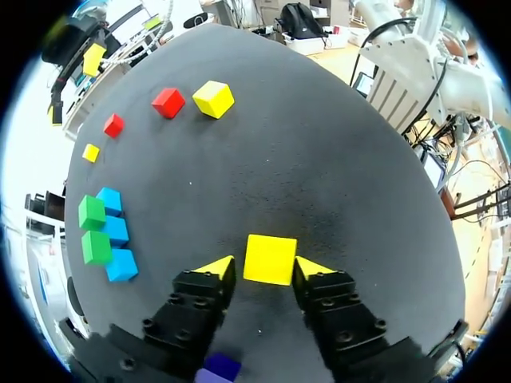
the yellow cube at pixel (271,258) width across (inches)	1.1
